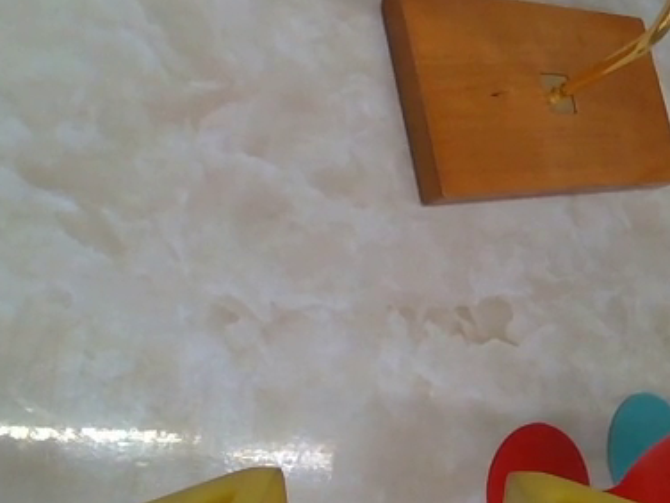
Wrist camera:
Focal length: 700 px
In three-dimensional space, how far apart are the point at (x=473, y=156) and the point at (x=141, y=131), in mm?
The distance is about 170 millimeters.
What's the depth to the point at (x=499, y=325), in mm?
That's 385 millimeters.
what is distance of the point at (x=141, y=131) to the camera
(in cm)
Maybe 31.4 centimeters.
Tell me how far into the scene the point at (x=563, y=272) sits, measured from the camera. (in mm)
The camera is 417 millimeters from the point at (x=563, y=272).
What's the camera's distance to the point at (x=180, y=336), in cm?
That's 30.3 centimeters.
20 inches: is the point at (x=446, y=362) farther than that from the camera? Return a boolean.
false
